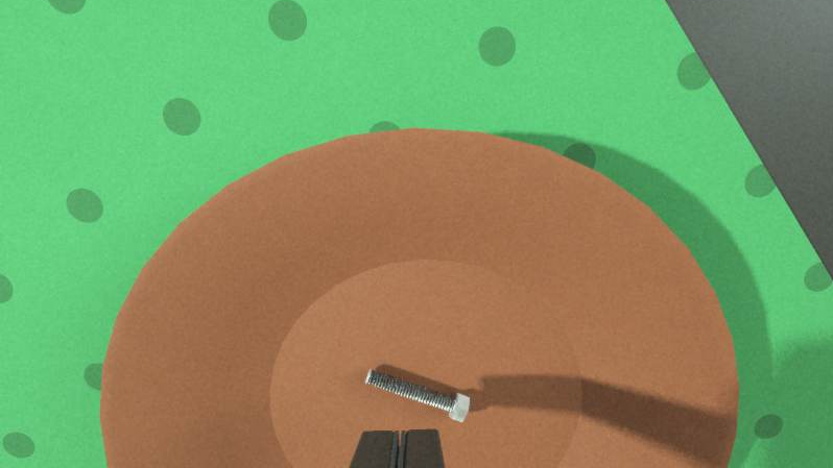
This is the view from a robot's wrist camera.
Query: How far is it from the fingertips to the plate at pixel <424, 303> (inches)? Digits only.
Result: 1.6
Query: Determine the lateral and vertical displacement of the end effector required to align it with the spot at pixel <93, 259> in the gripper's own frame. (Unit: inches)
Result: left by 3.8, then up by 1.7
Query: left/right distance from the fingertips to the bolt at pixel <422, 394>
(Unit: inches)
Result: right by 0.2
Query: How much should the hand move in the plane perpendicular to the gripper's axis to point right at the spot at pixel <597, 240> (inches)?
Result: right by 2.2, then up by 2.1
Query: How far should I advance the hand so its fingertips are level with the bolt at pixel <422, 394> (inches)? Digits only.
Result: 1.0
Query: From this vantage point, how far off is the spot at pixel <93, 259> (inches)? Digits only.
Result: 5.0
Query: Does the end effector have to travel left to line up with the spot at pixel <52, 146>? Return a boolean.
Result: True
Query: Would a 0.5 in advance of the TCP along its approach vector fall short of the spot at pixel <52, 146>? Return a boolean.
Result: True
